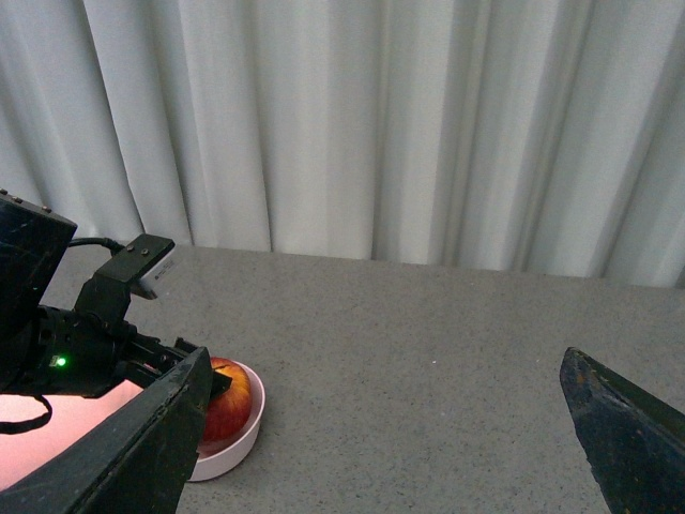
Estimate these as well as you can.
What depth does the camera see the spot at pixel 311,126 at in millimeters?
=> About 615 millimetres
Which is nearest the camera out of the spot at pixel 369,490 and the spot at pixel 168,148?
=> The spot at pixel 369,490
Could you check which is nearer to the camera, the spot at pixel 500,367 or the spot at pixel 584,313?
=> The spot at pixel 500,367
